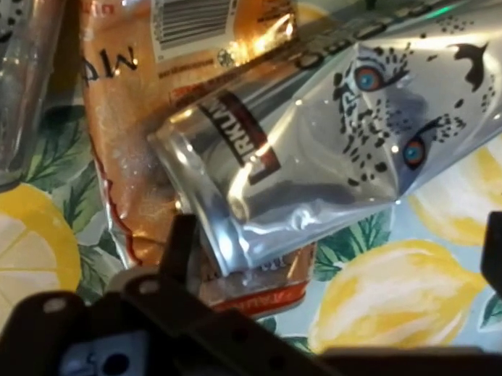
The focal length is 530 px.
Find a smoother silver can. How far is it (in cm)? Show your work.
Pixel: (343, 121)
Endpoints: (349, 22), (425, 182)
Apparent size = √((425 - 349)² + (182 - 22)²) = 177 px
Physical size ≈ 5.7 cm
Distance from the camera = focal length × physical size / apparent size = 530 × 5.7 / 177 = 17.1 cm
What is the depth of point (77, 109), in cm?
21.2
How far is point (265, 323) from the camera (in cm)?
24.5
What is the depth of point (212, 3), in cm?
17.1
